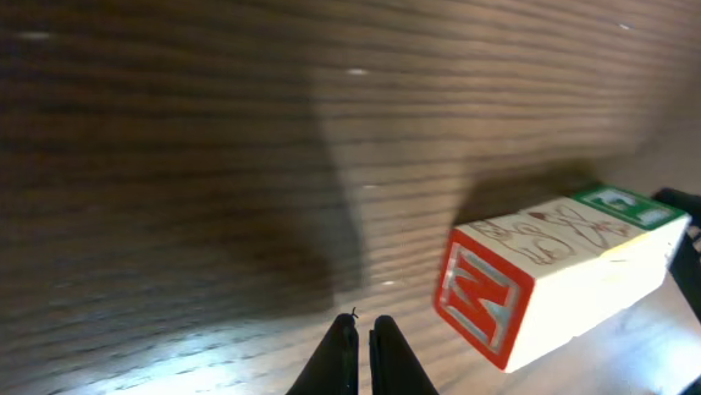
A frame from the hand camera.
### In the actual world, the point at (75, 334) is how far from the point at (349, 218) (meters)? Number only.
0.057

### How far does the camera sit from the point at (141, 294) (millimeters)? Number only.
75

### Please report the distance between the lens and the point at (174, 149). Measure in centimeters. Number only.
6.8

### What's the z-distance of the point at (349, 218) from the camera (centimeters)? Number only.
9.4

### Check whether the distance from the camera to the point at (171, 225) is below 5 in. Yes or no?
Yes

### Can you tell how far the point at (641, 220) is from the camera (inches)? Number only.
5.0

